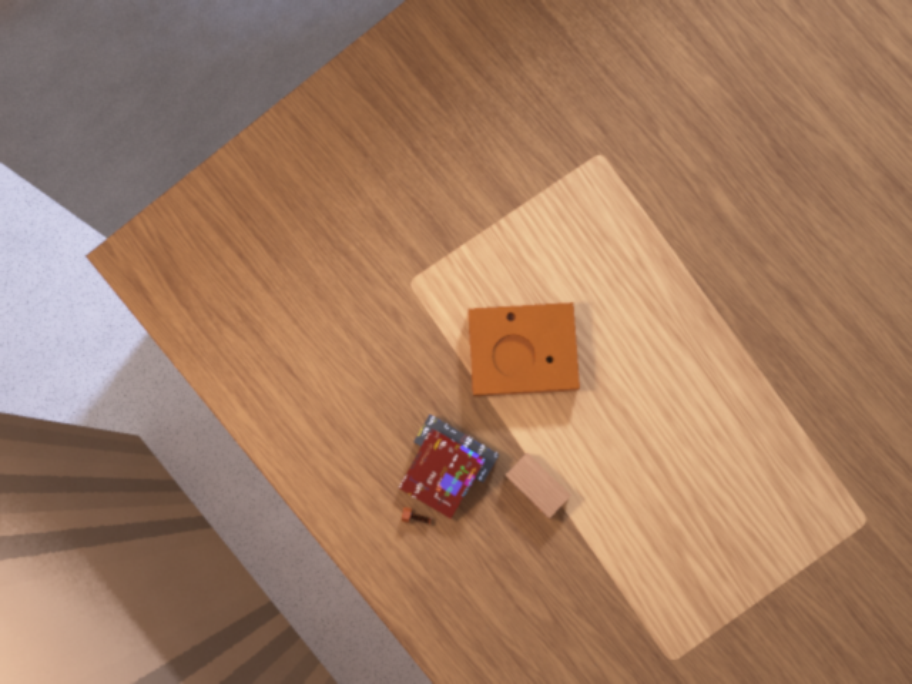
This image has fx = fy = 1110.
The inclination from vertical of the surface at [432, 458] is 60 degrees.
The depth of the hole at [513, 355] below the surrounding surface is 0.4 centimeters.
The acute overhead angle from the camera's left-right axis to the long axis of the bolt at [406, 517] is 13 degrees.
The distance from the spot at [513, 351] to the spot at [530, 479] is 12.7 centimeters.
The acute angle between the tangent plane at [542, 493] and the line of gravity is 90 degrees.
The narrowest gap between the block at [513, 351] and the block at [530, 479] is 5.9 centimeters.
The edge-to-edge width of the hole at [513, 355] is 4.3 centimeters.
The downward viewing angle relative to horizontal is 82 degrees.
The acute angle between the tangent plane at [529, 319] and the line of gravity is 90 degrees.
